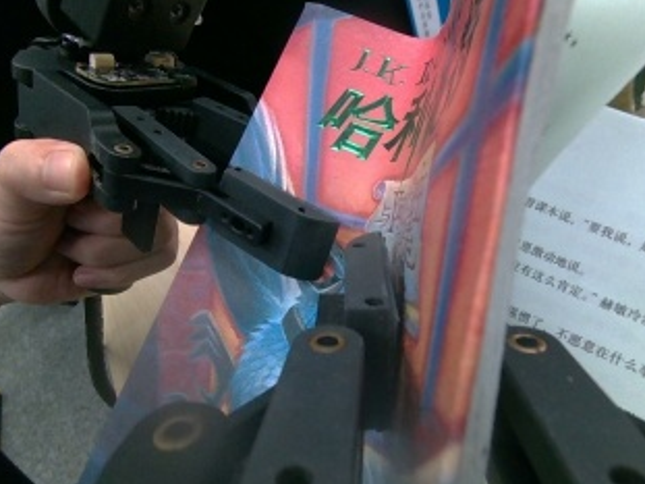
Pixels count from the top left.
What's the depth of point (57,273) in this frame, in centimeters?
I'd estimate 21.5cm.
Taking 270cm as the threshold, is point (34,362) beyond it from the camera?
nope
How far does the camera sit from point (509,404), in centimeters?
The depth is 6.1cm.
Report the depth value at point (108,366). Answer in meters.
The depth is 0.329m.
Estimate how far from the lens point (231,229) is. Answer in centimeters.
It's about 14.9cm away.
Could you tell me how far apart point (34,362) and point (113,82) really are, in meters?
They're about 1.638m apart.
